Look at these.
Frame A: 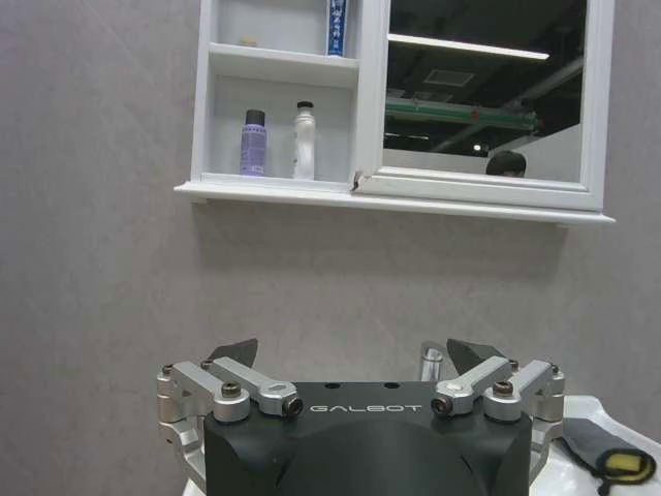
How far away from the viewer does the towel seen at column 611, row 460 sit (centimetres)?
approx. 68.0cm
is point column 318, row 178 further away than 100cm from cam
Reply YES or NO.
NO
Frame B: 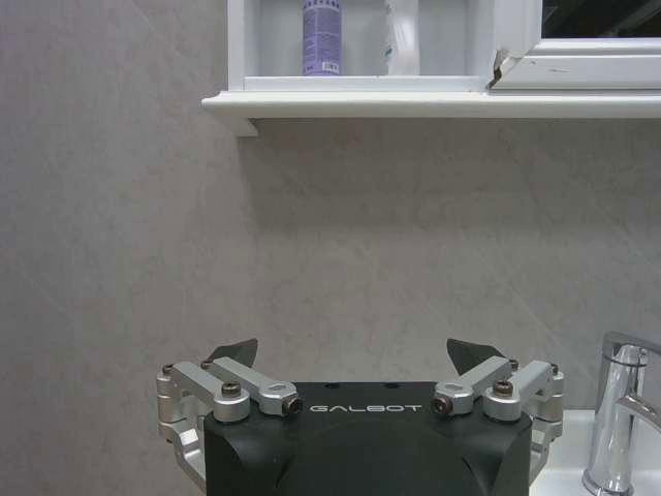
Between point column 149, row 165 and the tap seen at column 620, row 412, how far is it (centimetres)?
approx. 65.5cm
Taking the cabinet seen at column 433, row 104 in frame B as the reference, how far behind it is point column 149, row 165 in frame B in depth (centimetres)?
approx. 13.4cm
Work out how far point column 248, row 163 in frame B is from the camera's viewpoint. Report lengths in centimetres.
approx. 54.0cm
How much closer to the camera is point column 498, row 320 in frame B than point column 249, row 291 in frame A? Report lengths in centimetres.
25.1cm
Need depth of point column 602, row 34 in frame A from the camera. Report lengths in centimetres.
approx. 75.9cm
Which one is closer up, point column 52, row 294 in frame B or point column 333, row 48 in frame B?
point column 333, row 48 in frame B
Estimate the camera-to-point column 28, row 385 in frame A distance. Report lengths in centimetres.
approx. 74.9cm
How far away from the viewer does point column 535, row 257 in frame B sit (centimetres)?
approx. 53.6cm
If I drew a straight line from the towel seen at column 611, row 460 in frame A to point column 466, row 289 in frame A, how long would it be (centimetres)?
approx. 37.6cm
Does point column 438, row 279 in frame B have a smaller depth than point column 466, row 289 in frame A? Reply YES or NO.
YES
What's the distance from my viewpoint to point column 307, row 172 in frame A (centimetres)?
approx. 72.9cm
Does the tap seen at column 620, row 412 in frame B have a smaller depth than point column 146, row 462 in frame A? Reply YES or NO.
YES
